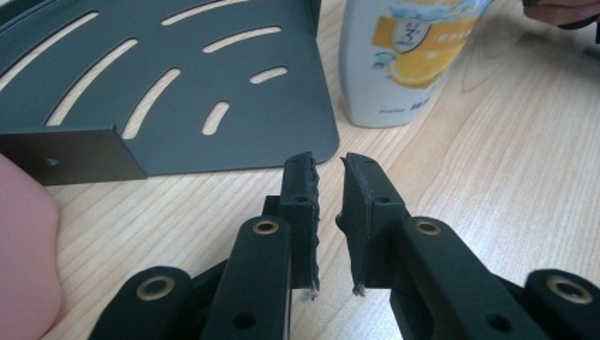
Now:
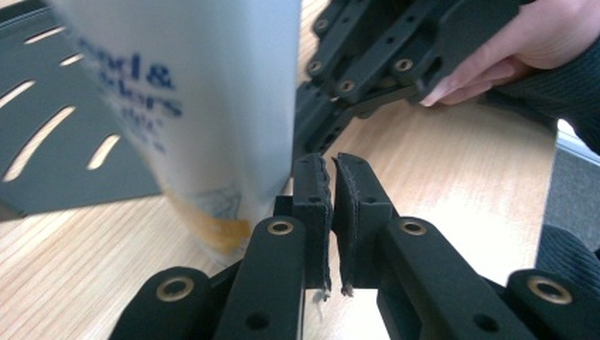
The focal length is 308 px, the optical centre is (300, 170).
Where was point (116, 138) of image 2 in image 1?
[226, 105]
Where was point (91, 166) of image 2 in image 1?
[206, 131]
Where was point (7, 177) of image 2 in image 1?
[126, 135]
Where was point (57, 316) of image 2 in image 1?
hidden
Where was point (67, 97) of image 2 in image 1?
[170, 60]
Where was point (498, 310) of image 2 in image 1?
on the gripper
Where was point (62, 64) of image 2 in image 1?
[164, 23]
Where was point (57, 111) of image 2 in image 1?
[164, 72]
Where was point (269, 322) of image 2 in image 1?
on the gripper
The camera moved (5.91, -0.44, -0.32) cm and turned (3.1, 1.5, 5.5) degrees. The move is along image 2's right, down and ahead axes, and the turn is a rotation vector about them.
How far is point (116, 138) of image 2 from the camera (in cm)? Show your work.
Same point in image 1: (226, 105)
Lens distortion: small
Without the rotation = (226, 105) rotated by (-3.1, -1.5, -5.5) degrees = (213, 130)
Disparity in x = 213 - 116 = 97 px
Pixels from centre = 213 - 300 = -87 px
Depth = (focal length * move right - pixels from centre * move ahead) / disparity = (308 * 5.91 - (-87) * (-0.32)) / 97 = (1820.28 - 27.84) / 97 = 1792.44 / 97 = 18.5 cm
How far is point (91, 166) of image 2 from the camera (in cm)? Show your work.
Same point in image 1: (206, 131)
Lens distortion: small
Without the rotation = (206, 131) rotated by (-3.1, -1.5, -5.5) degrees = (195, 157)
Disparity in x = 195 - 91 = 104 px
Pixels from centre = 195 - 300 = -105 px
Depth = (focal length * move right - pixels from centre * move ahead) / disparity = (308 * 5.91 - (-105) * (-0.32)) / 104 = (1820.28 - 33.6) / 104 = 1786.68 / 104 = 17.2 cm
